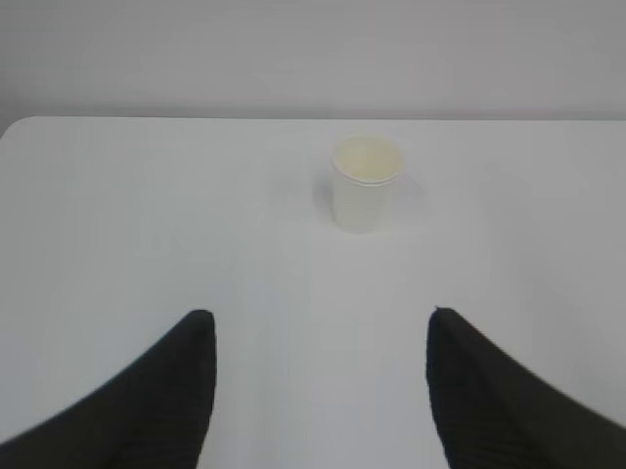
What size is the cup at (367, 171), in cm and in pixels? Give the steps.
Physical span ≈ 10.0 cm
Endpoints: (367, 136), (367, 232)
Span in pixels = 232 − 136 = 96 px
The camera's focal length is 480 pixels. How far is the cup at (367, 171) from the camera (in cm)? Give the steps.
Depth = focal length × physical span ÷ span in pixels = 480 × 10.0 ÷ 96 = 50.0 cm
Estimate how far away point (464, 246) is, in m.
0.509
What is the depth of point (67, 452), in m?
0.066
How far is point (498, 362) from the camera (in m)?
0.090
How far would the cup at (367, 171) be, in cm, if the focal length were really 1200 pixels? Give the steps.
Depth = focal length × physical span ÷ span in pixels = 1200 × 10.0 ÷ 96 = 125.0 cm
